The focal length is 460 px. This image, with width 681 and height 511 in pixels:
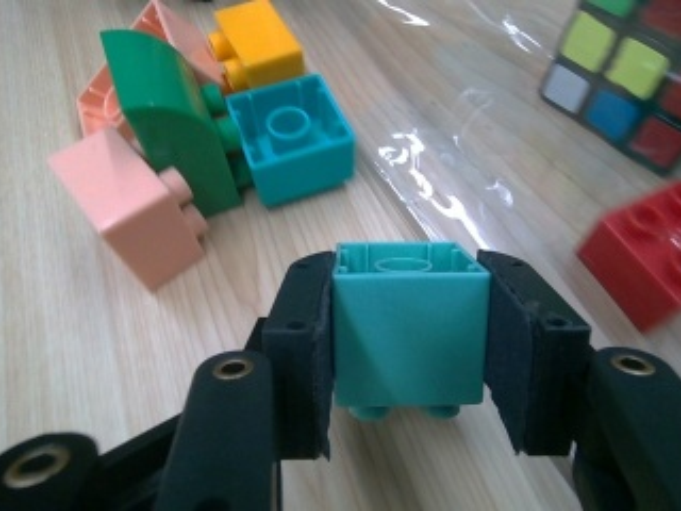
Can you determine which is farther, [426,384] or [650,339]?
[650,339]

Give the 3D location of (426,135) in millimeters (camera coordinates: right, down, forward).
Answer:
(31, -43, 166)

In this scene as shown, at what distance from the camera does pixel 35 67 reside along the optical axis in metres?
0.190

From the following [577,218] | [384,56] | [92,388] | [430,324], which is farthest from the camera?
[384,56]

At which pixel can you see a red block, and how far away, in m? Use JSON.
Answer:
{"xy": [673, 254], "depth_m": 0.114}

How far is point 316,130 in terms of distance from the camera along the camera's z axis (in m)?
0.146

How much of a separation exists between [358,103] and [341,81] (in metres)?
0.013

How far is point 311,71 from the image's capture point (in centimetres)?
18.4

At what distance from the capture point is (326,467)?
0.113 metres

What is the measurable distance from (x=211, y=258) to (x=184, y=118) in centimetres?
4.4

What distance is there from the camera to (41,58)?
0.193 meters

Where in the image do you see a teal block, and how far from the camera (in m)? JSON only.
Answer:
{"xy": [407, 320], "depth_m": 0.082}

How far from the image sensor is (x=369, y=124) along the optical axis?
0.169 meters

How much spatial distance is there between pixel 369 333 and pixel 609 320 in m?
0.085

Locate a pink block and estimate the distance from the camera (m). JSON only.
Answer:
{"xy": [133, 207], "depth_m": 0.114}

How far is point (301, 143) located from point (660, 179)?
12.3cm

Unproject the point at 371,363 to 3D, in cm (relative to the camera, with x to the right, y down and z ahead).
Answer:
(0.6, 2.0, 8.5)

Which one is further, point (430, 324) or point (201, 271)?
point (201, 271)

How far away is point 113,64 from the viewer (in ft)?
0.385

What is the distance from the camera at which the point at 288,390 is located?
0.071m

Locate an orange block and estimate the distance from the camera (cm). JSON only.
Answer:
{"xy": [260, 39], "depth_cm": 14.6}
